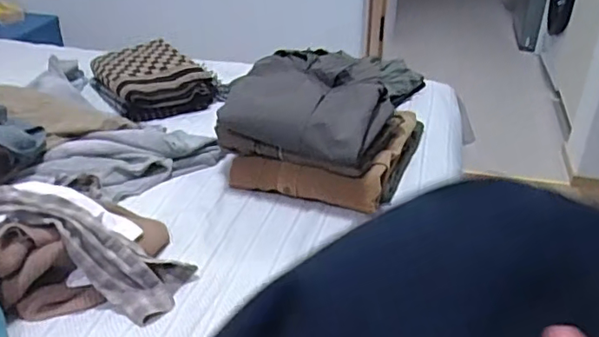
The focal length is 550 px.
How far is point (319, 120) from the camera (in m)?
1.06
